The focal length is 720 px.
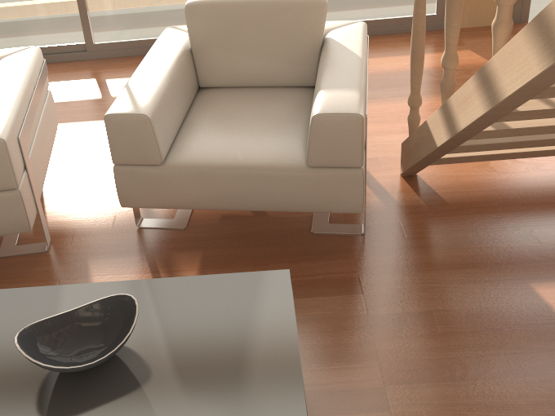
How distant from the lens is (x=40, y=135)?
112 inches

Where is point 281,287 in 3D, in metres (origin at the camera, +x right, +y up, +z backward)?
(0.01, -0.22, -2.06)

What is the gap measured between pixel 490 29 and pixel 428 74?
76cm

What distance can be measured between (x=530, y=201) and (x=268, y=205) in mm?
1063

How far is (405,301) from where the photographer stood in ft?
8.01

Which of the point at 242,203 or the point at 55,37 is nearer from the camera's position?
the point at 242,203

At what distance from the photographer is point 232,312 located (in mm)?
1988

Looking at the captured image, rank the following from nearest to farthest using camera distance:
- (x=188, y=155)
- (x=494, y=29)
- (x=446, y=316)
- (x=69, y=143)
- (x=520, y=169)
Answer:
(x=494, y=29) < (x=446, y=316) < (x=188, y=155) < (x=520, y=169) < (x=69, y=143)

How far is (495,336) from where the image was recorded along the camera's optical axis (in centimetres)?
229

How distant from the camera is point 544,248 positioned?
2.64 metres

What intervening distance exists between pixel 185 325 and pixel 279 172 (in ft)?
2.41

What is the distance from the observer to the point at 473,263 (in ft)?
8.51

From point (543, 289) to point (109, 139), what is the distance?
154cm

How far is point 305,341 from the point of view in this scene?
2.31 metres

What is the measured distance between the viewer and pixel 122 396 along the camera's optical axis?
1751mm

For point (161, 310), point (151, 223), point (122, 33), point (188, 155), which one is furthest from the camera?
point (122, 33)

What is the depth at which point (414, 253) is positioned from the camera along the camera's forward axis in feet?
8.70

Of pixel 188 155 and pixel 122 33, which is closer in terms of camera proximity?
pixel 188 155

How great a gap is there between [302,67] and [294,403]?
157 cm

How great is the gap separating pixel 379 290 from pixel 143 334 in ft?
2.96

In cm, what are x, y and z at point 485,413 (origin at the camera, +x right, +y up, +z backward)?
(56, -56, -205)

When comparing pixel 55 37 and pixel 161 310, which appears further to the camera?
pixel 55 37

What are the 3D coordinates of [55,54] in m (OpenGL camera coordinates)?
(-1.39, 0.96, -4.40)
